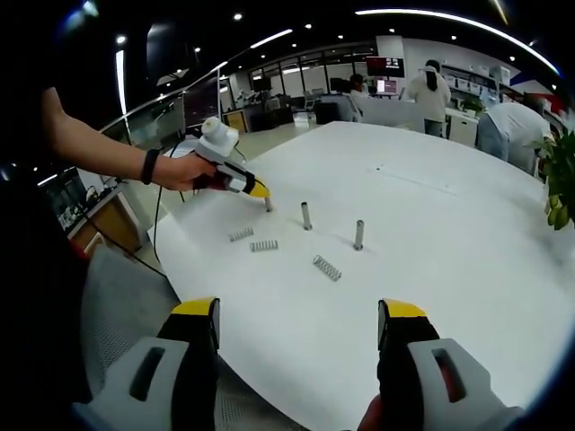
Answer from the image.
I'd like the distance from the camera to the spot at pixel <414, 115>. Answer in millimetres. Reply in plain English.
Somewhere near 970 millimetres.
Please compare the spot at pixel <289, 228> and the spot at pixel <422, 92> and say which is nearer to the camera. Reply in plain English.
The spot at pixel <289, 228>, it seems.
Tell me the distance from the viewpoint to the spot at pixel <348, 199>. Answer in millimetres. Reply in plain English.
The camera is 423 millimetres from the spot at pixel <348, 199>.
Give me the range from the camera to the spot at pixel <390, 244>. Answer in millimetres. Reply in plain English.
About 303 millimetres from the camera.
